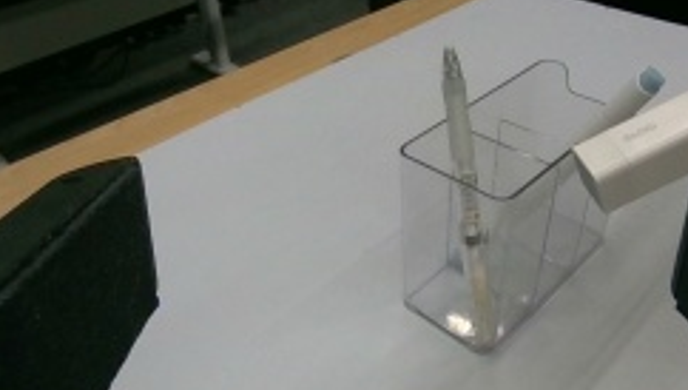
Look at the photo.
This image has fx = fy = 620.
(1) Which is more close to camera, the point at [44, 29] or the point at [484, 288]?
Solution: Pretty sure it's the point at [484, 288].
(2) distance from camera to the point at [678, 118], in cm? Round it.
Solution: Approximately 19 cm.
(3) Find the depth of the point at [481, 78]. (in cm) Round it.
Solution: 56 cm, roughly.
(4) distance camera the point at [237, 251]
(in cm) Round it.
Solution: Roughly 40 cm from the viewpoint.
